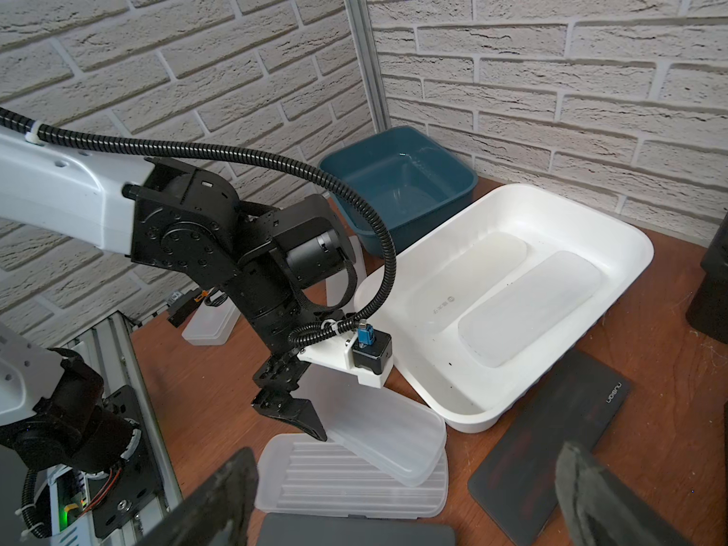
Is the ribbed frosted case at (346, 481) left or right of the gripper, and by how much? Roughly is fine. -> Left 0.07 metres
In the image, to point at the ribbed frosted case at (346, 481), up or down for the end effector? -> Down
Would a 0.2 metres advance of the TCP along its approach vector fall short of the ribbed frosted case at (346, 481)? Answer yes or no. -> No
